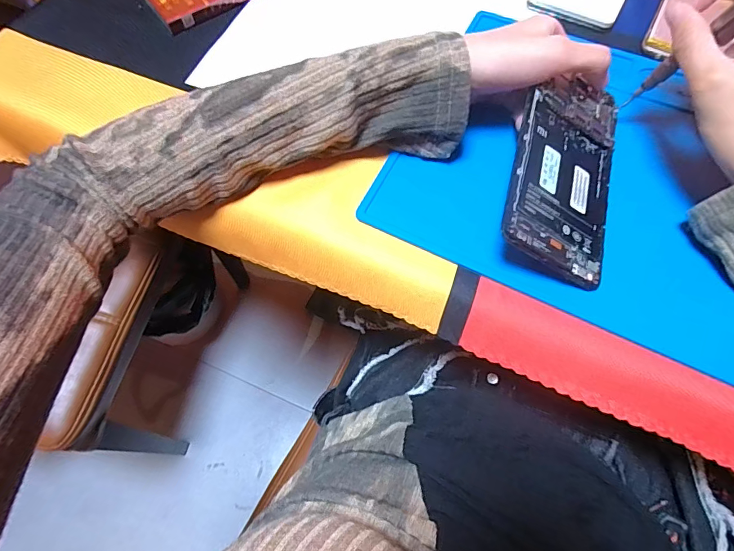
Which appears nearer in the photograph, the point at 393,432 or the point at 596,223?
the point at 596,223

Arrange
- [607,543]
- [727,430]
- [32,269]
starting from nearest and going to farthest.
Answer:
1. [32,269]
2. [727,430]
3. [607,543]

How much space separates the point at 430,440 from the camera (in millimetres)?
304

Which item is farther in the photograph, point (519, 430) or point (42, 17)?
point (42, 17)

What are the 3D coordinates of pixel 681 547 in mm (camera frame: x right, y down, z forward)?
(205, 177, 308)

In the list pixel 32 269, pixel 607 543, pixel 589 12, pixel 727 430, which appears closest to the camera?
pixel 32 269

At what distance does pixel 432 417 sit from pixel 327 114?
222 mm

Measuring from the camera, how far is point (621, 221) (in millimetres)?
282

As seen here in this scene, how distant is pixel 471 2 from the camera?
377mm

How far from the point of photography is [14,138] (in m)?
0.376

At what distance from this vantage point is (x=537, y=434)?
30.6 centimetres

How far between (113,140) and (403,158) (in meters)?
0.182

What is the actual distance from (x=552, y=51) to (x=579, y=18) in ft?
0.460

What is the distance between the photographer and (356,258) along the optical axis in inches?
10.97

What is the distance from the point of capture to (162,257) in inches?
25.14

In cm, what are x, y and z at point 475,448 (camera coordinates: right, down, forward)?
(7.1, 11.3, 29.9)

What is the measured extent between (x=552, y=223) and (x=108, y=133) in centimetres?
26.4

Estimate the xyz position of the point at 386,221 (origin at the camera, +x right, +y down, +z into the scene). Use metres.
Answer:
(0.012, -0.036, 0.282)

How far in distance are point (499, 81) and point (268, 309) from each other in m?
0.896

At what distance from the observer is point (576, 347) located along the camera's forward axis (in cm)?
25.3

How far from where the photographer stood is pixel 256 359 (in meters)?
1.029

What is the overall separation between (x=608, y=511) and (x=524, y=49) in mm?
286

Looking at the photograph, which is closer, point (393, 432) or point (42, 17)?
point (393, 432)
